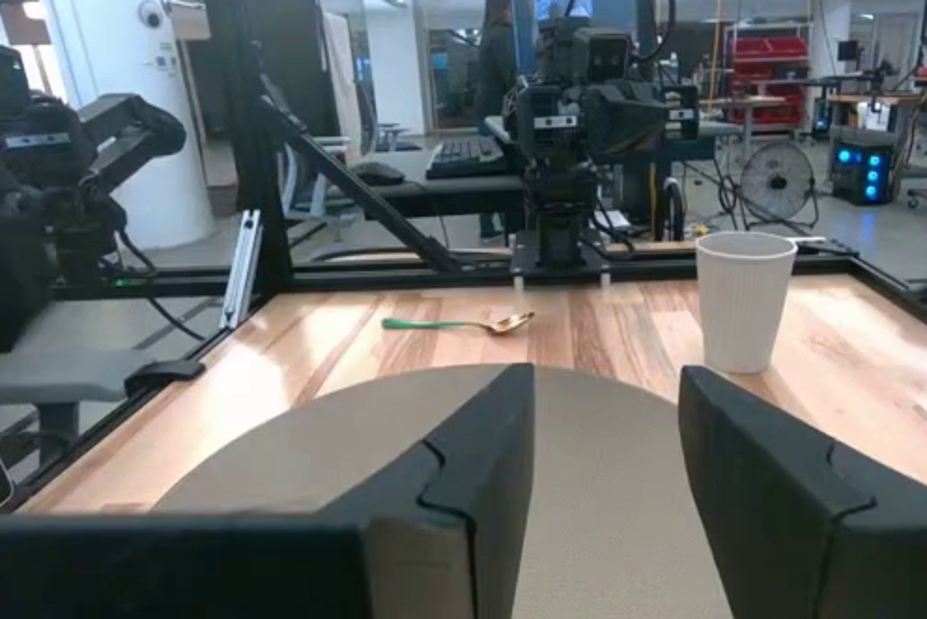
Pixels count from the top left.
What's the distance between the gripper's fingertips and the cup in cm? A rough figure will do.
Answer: 41 cm.
